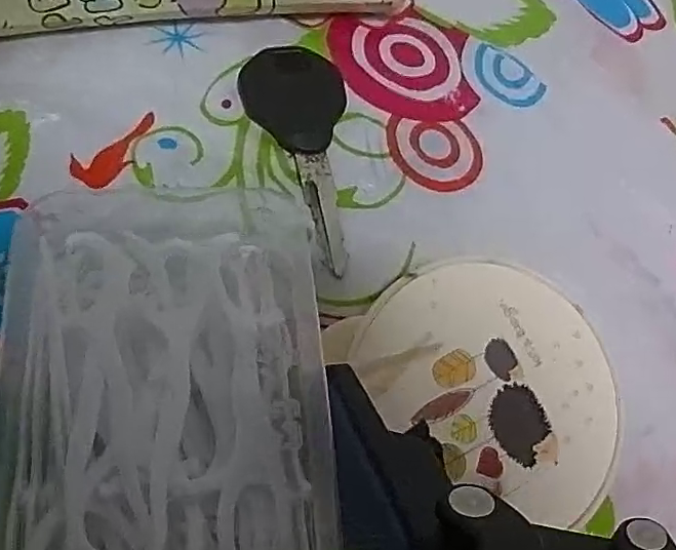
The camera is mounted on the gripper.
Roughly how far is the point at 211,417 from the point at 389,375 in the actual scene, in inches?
About 1.8 inches, straight-line.
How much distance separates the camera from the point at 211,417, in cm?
Somewhere near 10.9 centimetres.
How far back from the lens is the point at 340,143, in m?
0.178 metres, roughly.
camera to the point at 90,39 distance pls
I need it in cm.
Estimated at 17.9 centimetres.
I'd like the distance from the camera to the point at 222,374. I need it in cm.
Estimated at 11.4 centimetres.
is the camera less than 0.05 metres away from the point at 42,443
No
